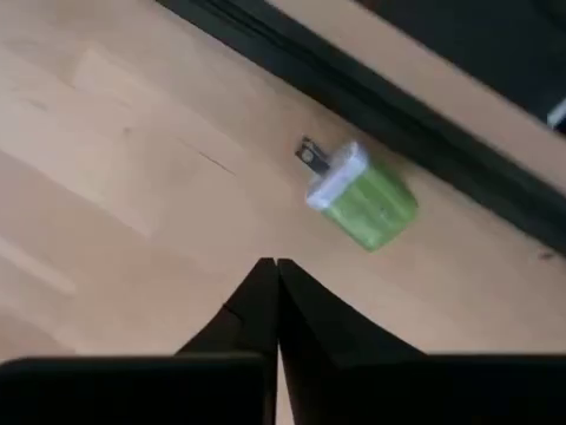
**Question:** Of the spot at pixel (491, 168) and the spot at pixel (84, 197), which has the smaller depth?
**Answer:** the spot at pixel (491, 168)

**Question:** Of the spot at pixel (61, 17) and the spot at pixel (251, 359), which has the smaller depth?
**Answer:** the spot at pixel (251, 359)

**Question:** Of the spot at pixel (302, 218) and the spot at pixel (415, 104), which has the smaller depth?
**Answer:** the spot at pixel (415, 104)

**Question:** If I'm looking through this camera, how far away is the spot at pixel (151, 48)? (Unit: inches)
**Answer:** 6.2 in

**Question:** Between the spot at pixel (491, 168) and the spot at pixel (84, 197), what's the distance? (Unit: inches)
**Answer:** 7.1 in

